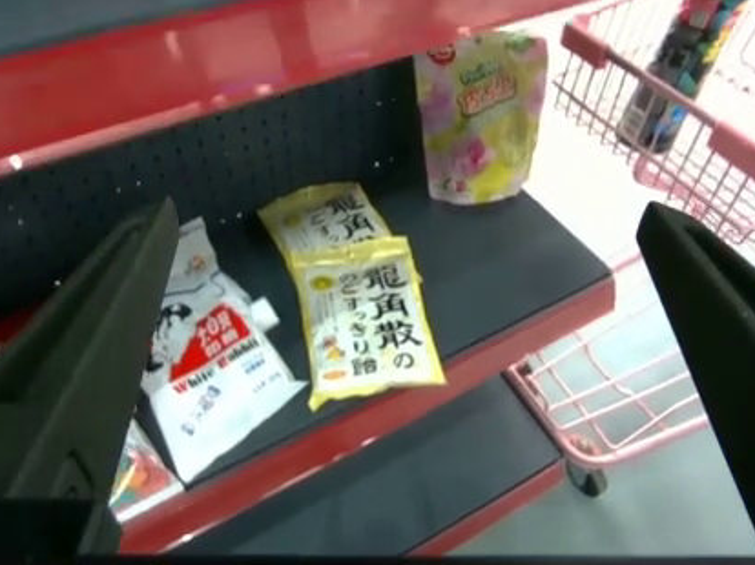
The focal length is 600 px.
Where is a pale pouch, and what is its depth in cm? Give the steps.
Location: (482, 113)
Edges: (422, 123), (540, 112)
Size in pixels = √((540 − 422)² + (123 − 112)²) = 119 px
True size ≈ 14.8 cm
Depth = focal length × true size / size in pixels = 600 × 14.8 / 119 = 74.6 cm
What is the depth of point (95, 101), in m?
0.233
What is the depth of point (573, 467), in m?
0.970
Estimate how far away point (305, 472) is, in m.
0.561
